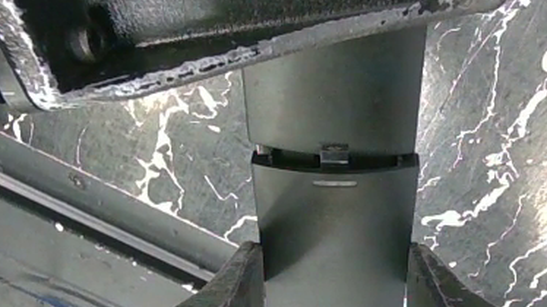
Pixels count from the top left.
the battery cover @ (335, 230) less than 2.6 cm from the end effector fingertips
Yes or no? yes
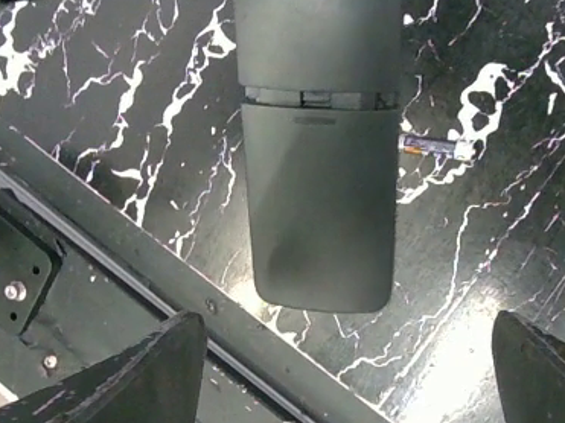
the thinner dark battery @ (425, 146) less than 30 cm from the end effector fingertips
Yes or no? yes
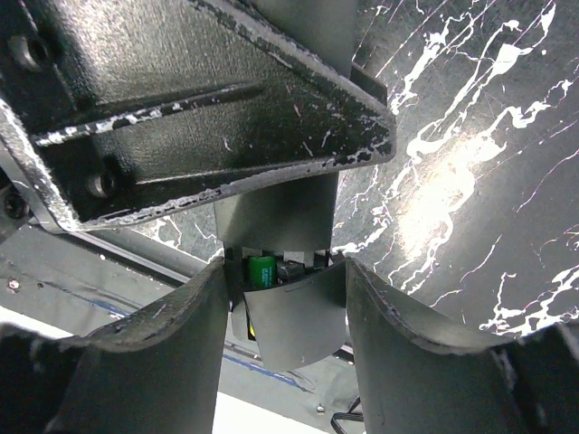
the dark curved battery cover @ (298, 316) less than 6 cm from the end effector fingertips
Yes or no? yes
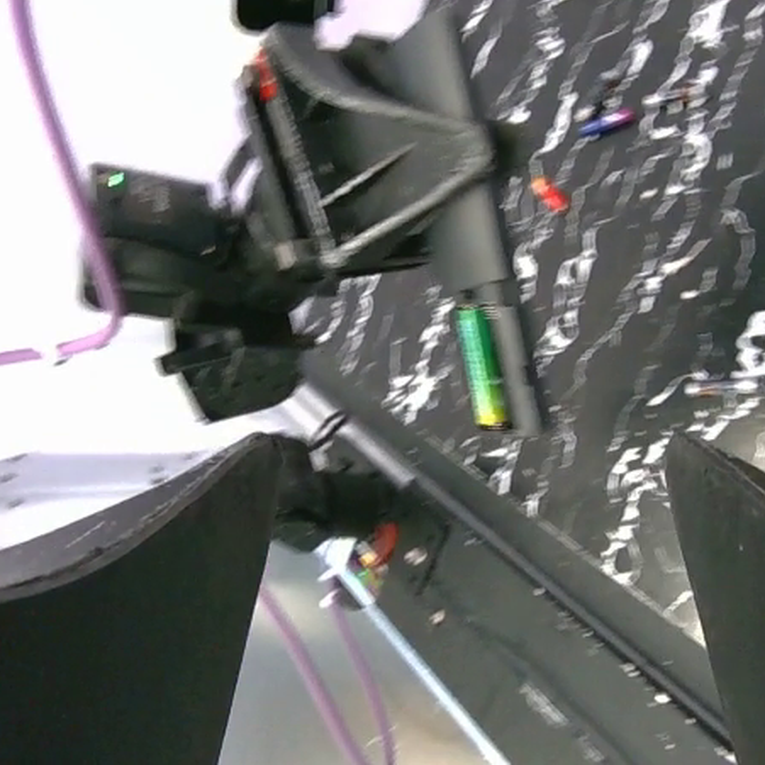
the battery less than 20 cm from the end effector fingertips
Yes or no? yes
